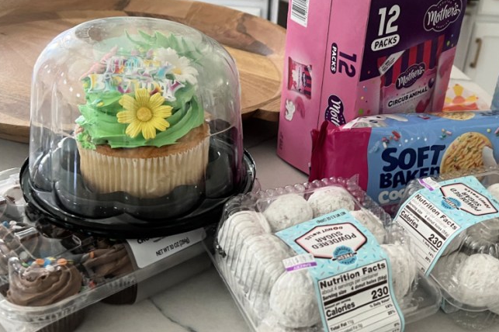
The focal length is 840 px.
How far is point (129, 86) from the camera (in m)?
0.588
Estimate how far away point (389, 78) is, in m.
0.707
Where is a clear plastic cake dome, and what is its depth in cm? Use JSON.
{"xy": [134, 128], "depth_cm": 58.1}
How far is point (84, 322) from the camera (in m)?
0.563
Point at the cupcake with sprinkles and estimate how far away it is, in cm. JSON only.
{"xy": [143, 119], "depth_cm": 58.5}
